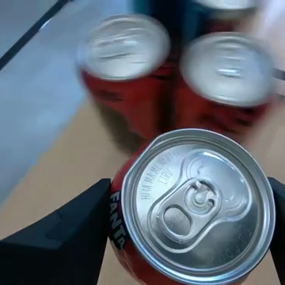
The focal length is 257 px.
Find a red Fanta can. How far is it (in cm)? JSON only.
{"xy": [192, 207], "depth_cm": 8.4}
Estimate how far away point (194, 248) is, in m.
0.080
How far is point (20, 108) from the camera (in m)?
1.470
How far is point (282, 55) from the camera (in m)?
0.490
